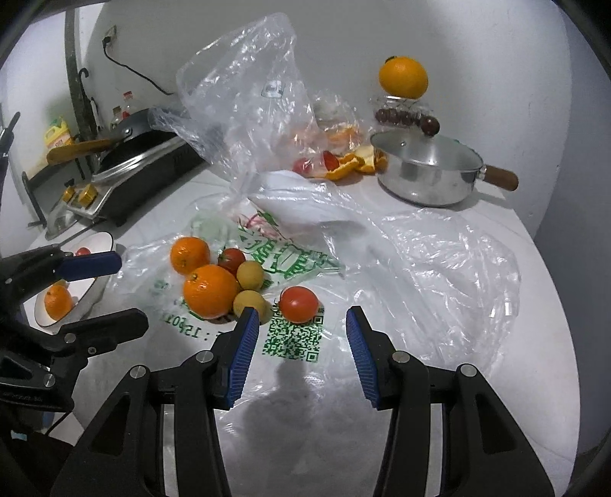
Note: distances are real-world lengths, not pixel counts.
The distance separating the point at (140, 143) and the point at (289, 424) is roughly 0.558 m.
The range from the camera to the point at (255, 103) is 0.296 m.
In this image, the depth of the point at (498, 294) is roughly 0.098 m.
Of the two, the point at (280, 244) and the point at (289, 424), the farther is the point at (280, 244).
